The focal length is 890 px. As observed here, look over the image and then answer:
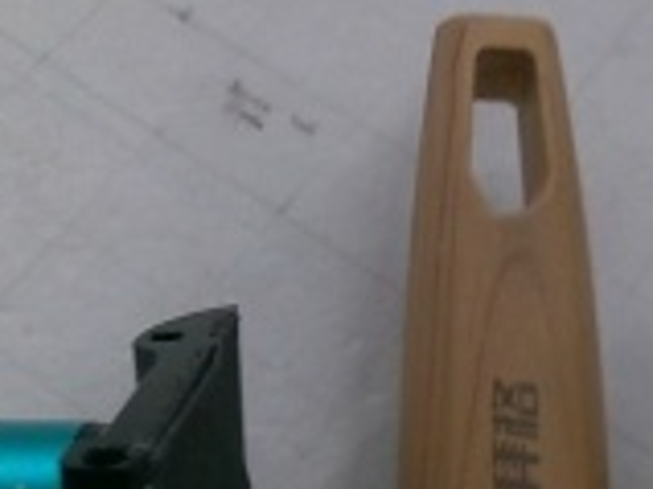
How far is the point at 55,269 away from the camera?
130 millimetres

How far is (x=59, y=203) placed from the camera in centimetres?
13.5

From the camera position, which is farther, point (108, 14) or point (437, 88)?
point (108, 14)

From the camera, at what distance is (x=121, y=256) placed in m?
0.13

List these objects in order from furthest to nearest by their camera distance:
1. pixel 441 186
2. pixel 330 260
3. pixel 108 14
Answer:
1. pixel 108 14
2. pixel 330 260
3. pixel 441 186

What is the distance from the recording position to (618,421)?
11.8cm

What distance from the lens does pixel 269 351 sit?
4.86 inches

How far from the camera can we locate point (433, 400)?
97mm

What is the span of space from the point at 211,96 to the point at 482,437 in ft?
0.25

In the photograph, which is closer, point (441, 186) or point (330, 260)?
point (441, 186)

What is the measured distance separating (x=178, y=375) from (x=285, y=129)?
0.07 m

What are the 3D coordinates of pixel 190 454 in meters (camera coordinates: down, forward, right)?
(0.017, 0.074, -0.011)

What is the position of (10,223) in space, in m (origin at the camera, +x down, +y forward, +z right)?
(-0.003, 0.134, -0.046)

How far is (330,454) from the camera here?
0.12 m

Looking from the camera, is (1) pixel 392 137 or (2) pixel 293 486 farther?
(1) pixel 392 137

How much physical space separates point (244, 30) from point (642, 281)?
0.246 feet

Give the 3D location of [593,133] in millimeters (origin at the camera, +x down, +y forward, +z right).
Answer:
(-17, 140, 42)

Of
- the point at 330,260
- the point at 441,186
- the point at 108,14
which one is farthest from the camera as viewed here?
the point at 108,14

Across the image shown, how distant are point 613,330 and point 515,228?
0.03m

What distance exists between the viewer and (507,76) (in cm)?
12.3

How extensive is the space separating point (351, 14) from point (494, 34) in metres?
0.04

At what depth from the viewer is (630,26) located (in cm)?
15.1

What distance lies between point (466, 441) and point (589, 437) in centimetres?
1.4
